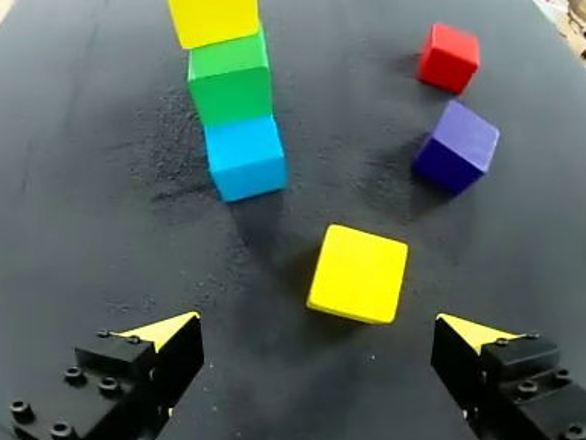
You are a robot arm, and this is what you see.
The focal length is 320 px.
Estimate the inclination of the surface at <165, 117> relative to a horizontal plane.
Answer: Approximately 0°.
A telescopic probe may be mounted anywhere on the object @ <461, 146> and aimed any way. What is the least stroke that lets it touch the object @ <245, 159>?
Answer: Approximately 6 cm.
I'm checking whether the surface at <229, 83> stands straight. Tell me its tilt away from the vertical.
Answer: Approximately 5°.
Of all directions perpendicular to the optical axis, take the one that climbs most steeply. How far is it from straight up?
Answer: Approximately 72°.
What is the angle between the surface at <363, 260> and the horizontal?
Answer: Approximately 3°.
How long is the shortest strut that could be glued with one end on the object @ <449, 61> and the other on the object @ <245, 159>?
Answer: Approximately 10 cm.
